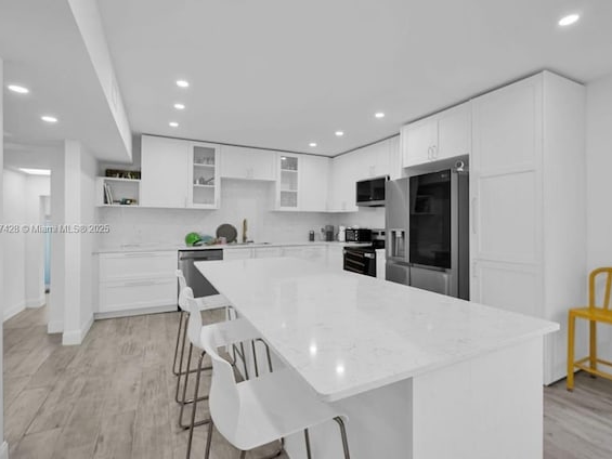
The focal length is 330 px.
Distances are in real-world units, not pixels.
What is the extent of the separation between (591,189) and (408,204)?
1.52 metres

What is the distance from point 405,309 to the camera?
138cm

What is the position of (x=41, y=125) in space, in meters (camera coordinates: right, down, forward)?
(-2.23, -0.89, 2.83)

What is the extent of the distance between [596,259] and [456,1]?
2363 mm

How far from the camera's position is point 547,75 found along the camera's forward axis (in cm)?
241

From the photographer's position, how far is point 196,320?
62.6 inches

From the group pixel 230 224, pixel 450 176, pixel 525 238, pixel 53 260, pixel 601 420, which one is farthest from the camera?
pixel 230 224

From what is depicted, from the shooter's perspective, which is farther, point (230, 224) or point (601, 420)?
point (230, 224)

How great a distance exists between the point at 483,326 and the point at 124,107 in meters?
3.63

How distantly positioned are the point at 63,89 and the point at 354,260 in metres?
3.72

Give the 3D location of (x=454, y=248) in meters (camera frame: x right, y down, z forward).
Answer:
(1.36, 0.17, 2.94)

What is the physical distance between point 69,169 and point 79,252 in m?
0.84

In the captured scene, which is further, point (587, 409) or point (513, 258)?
point (513, 258)

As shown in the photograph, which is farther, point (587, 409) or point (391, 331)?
point (587, 409)

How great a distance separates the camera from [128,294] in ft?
13.9

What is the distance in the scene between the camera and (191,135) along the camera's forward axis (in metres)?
4.48

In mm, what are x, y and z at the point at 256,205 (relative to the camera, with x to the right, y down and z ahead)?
(-830, -411, 5511)

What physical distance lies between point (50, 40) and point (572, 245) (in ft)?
11.8

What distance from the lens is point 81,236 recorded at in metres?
3.43

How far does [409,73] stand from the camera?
254 centimetres

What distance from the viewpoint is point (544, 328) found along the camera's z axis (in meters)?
1.11

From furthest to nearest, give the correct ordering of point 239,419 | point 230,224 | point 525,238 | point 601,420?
point 230,224 > point 525,238 > point 601,420 > point 239,419

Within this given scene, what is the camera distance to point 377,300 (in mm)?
1529
